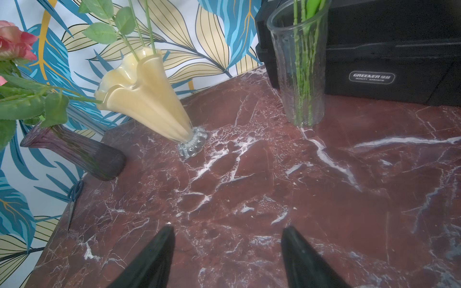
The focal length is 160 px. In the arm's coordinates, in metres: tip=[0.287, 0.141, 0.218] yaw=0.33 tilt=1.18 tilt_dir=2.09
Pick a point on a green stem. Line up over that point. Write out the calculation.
Green stem: pixel (135, 18)
Where the gripper would land: (284, 263)
Offset right in the image ≈ -0.162 m
Offset up in the image ≈ 0.344 m
Image right, in the arm's axes = (cos(yaw), sin(yaw)) = (cos(0.33), sin(0.33)) = (0.946, 0.324)
Image up, in the arm's axes = (-sin(yaw), cos(yaw)) = (-0.324, 0.946)
Move = offset right × image right + offset up × image up = -0.162 × (0.946, 0.324) + 0.344 × (-0.324, 0.946) = (-0.265, 0.273) m
Target = tip + move = (0.287, 0.141) + (-0.265, 0.273) = (0.022, 0.414) m
Distance to move = √((-0.265)² + 0.273²) = 0.380 m
Lined up before moving (within 0.02 m)? 0.380 ≥ 0.02, so no
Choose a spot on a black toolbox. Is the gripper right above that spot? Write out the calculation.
Black toolbox: pixel (394, 43)
Where the gripper would land: (284, 263)
Offset right in the image ≈ 0.214 m
Offset up in the image ≈ 0.221 m
Image right, in the arm's axes = (cos(yaw), sin(yaw)) = (cos(0.33), sin(0.33)) = (0.946, 0.324)
Image up, in the arm's axes = (-sin(yaw), cos(yaw)) = (-0.324, 0.946)
Move = offset right × image right + offset up × image up = 0.214 × (0.946, 0.324) + 0.221 × (-0.324, 0.946) = (0.131, 0.278) m
Target = tip + move = (0.287, 0.141) + (0.131, 0.278) = (0.418, 0.419) m
Distance to move = √(0.131² + 0.278²) = 0.307 m
Lined up (within 0.02 m)? 0.307 ≥ 0.02, so no
